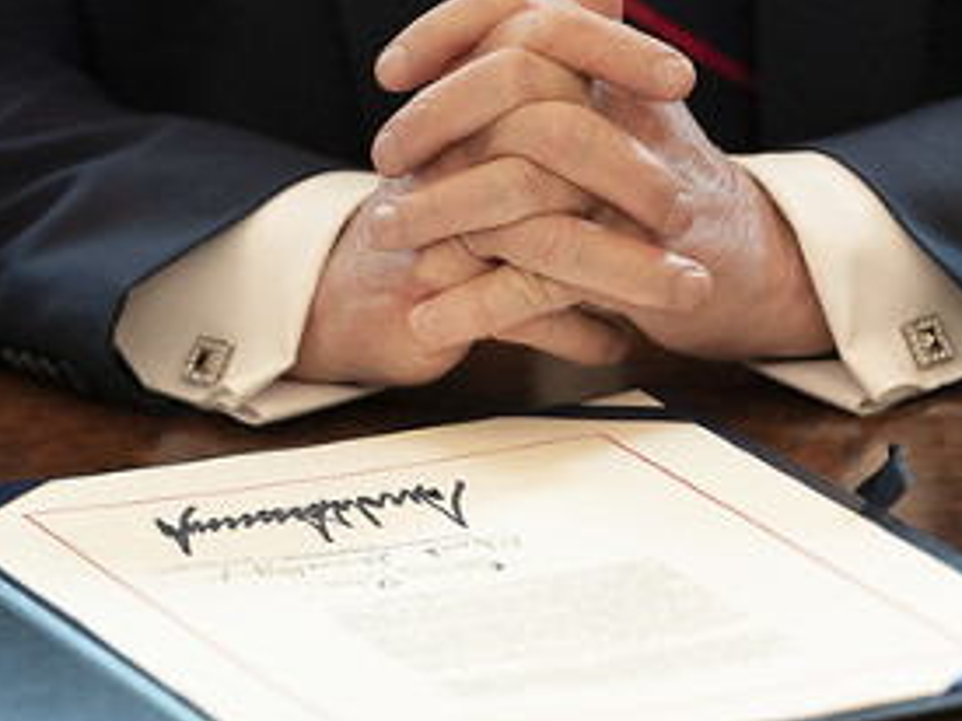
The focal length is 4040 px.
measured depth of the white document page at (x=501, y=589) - 1207 mm
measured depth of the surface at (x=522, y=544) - 1247 mm
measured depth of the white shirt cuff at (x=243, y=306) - 1507 mm
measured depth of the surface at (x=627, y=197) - 1436 mm
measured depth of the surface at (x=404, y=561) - 1231 mm
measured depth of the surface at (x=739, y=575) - 1216 mm
